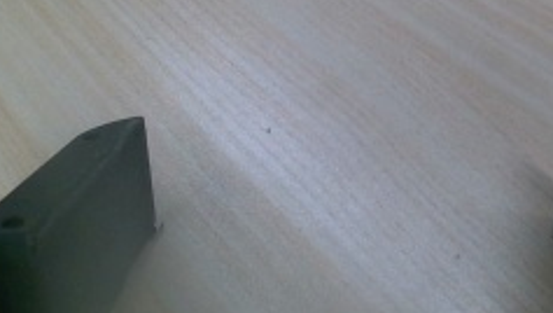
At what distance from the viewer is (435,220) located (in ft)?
0.34

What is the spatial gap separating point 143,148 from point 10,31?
6.6 cm

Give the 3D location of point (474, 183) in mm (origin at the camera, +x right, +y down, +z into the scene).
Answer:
(42, 6, 104)

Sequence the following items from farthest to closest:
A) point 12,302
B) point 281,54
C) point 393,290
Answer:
point 281,54 > point 393,290 > point 12,302

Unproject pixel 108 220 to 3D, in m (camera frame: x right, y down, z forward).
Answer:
(-0.025, 0.009, 0.078)

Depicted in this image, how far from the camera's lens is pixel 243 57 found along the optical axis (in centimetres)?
12.1

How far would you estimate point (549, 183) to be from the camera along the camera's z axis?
0.10 meters

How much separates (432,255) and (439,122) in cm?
3.0

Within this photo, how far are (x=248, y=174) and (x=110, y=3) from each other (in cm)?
6.0

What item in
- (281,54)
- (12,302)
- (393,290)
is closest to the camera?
(12,302)

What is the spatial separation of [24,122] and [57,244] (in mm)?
63

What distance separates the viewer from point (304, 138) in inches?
4.38

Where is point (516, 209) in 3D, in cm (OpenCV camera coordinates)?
(4.9, 1.1, 10.2)

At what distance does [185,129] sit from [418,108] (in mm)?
52

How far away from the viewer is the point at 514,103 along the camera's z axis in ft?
0.36

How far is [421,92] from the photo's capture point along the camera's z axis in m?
0.11

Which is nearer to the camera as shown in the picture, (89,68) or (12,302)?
(12,302)

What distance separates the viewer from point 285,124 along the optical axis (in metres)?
0.11

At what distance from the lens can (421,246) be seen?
3.95 inches

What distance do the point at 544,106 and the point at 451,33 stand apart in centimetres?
2.8

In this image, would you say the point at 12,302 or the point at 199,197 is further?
the point at 199,197

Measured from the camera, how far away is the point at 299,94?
11.6 centimetres
